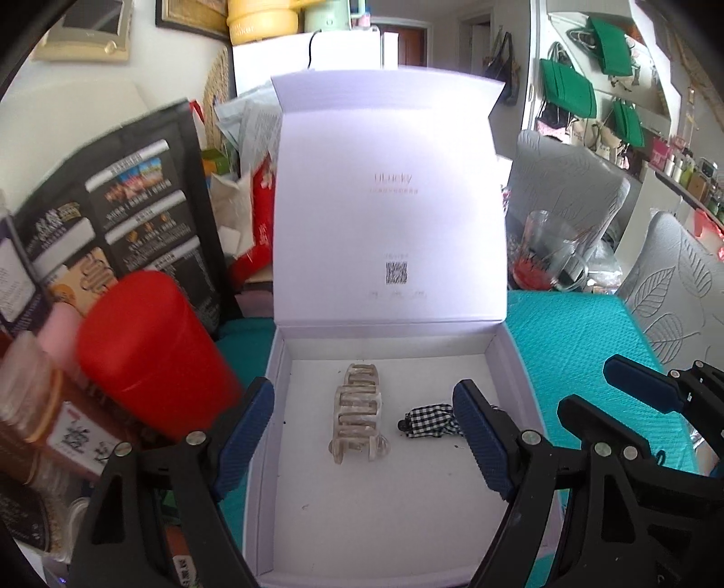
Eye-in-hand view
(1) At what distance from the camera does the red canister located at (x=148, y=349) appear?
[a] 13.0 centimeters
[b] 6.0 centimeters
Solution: [a] 13.0 centimeters
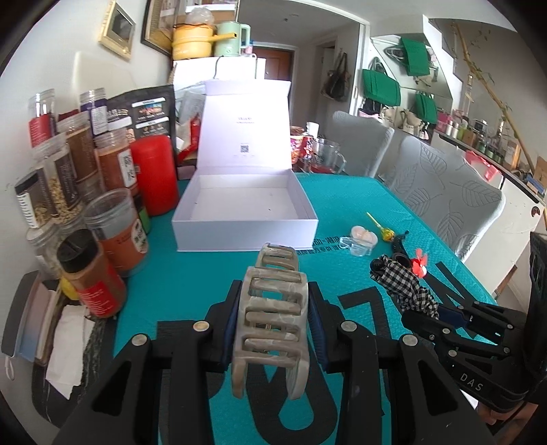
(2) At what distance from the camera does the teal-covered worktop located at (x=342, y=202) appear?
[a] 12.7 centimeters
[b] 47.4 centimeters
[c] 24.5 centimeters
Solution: [b] 47.4 centimeters
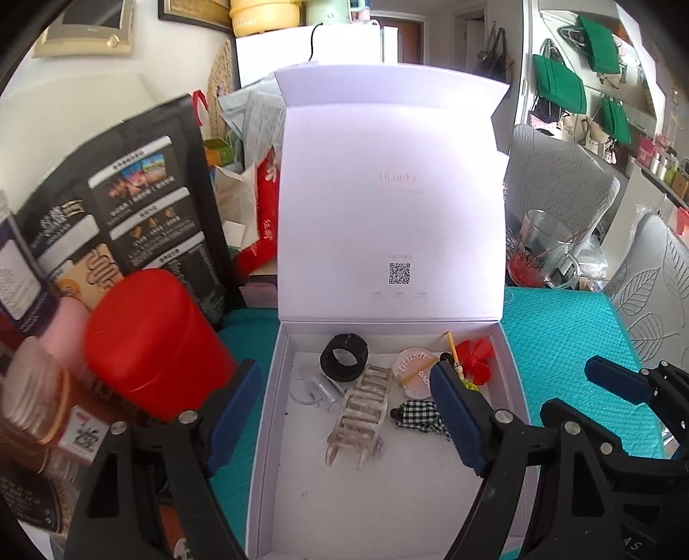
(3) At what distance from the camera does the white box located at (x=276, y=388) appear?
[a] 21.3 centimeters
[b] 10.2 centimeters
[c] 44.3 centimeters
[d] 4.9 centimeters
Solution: [a] 21.3 centimeters
